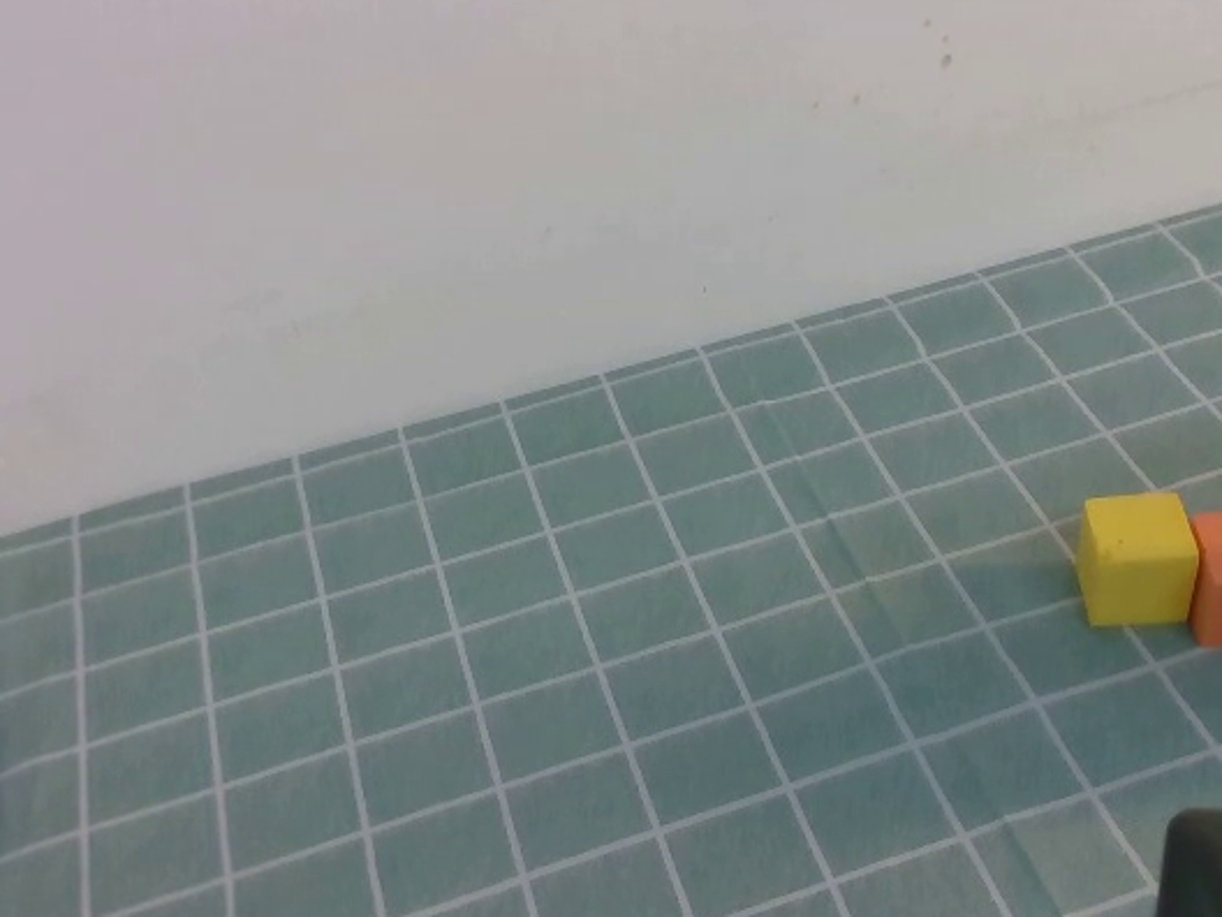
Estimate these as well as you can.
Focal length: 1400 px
* **the yellow block at (1139,552) width across:** 1.7 inches
* **the yellow block at (1139,552) camera distance:** 20.2 inches
